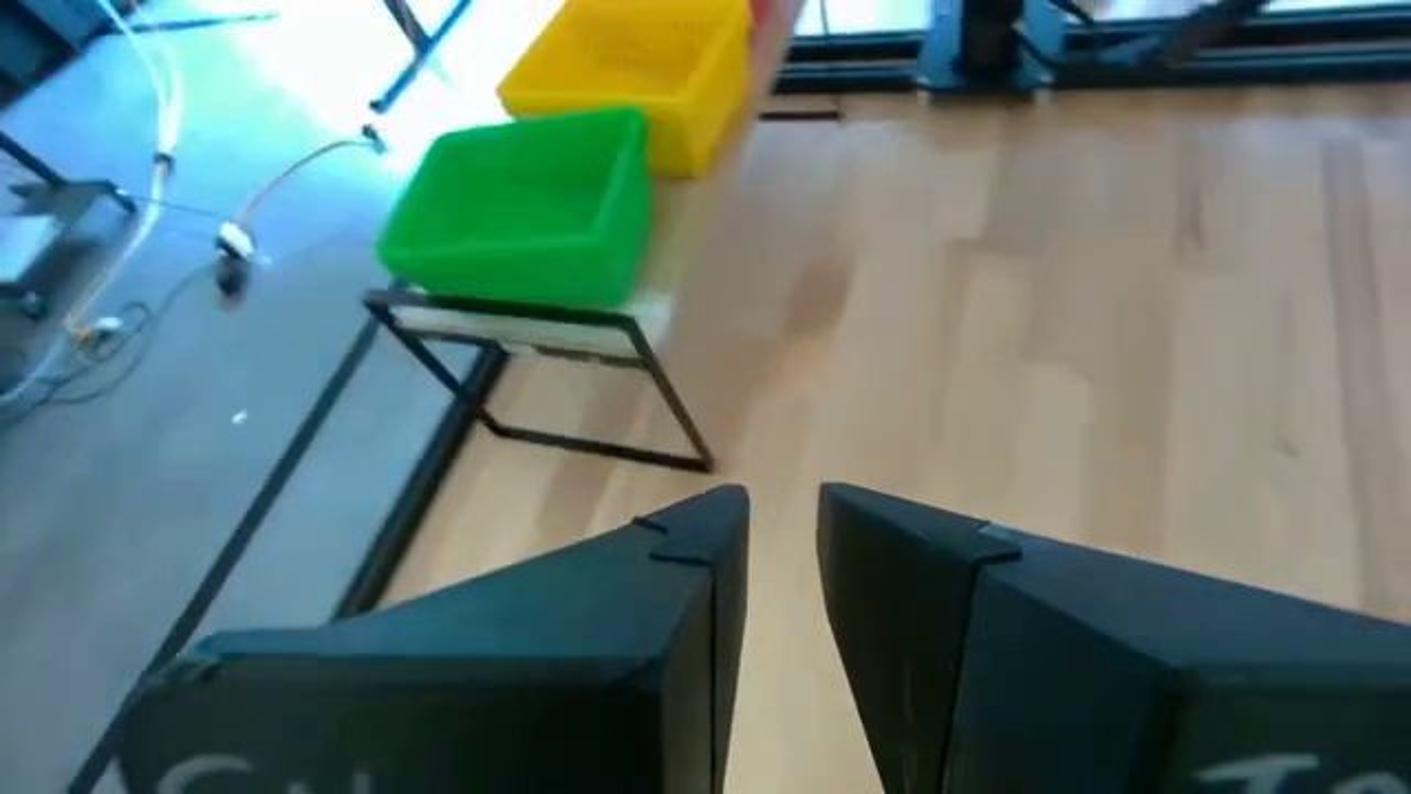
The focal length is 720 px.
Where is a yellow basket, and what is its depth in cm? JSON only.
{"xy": [644, 54], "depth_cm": 52.5}
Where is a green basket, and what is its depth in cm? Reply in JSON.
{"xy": [521, 217], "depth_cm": 49.1}
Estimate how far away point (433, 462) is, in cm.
60.3
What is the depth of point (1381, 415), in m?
0.443
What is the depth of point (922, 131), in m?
0.689
